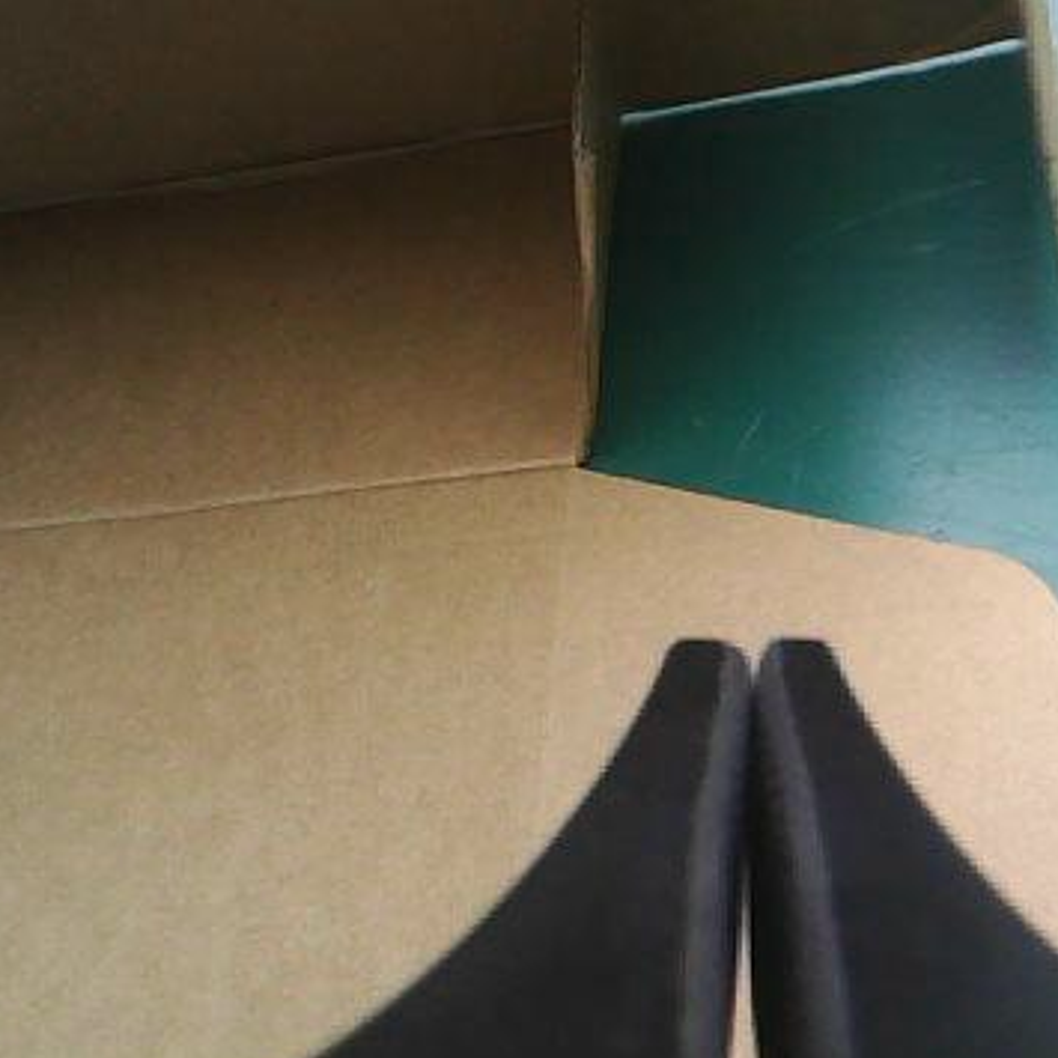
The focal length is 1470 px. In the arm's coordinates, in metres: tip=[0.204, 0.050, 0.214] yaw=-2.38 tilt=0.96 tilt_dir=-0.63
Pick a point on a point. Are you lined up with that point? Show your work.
Point: at (755, 683)
Where the gripper would land if it went straight down: (944, 1031)
Gap right in the image ~ 0.004 m
Gap up in the image ~ -0.001 m
Image right, in the arm's axes = (cos(yaw), sin(yaw)) = (cos(-2.38), sin(-2.38)) = (-0.724, -0.690)
Image up, in the arm's axes = (-sin(yaw), cos(yaw)) = (0.690, -0.724)
Move = gap right * image right + gap up * image up = 0.004 * (-0.724, -0.690) + (-0.001) * (0.690, -0.724) = (-0.004, -0.002) m
New position = tip + move = (0.204, 0.050) + (-0.004, -0.002) = (0.200, 0.048) m
Distance to move = sqrt((-0.004)**2 + (-0.002)**2) = 0.004 m
Lined up (within 0.02 m)? 0.004 < 0.02, so yes
